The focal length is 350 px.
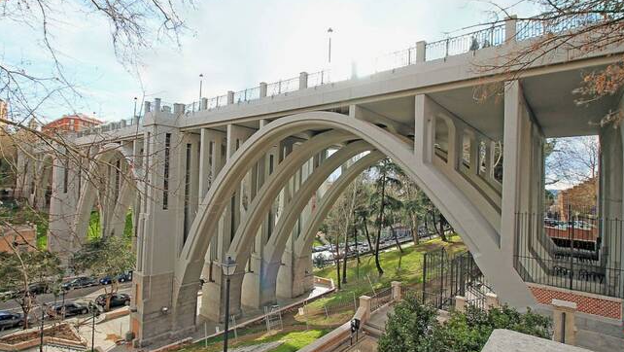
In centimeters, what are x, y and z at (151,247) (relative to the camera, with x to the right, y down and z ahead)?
(-688, 305, 1469)

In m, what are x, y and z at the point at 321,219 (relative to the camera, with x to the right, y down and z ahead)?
(0.51, 2.44, 19.64)

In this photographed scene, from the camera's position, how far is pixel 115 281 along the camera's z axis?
61.5 ft

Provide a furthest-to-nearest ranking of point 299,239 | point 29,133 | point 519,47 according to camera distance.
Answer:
point 299,239 → point 519,47 → point 29,133

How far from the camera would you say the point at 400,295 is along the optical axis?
1250 cm

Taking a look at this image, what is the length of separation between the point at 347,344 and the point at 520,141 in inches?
263

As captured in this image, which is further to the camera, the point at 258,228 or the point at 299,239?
the point at 299,239

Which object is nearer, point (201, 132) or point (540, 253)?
point (540, 253)

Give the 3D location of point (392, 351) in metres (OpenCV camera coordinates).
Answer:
(1.41, 3.09, 6.13)

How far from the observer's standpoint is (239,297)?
16.8m

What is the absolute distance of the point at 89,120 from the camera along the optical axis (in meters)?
3.99

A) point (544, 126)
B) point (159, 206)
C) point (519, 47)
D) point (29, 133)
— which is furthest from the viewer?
point (159, 206)

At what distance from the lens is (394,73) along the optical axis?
9.35 meters

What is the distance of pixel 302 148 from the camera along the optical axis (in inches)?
597

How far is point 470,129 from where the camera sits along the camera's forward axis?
12.5 m

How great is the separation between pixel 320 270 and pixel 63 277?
1631 centimetres

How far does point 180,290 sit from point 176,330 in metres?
1.73

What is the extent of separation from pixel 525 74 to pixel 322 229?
2291 centimetres

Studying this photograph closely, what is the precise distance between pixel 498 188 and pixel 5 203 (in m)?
14.6

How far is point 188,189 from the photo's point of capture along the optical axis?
16863 mm

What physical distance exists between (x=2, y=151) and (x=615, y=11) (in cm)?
633

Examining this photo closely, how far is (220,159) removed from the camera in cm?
1613

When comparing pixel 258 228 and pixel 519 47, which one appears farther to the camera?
pixel 258 228
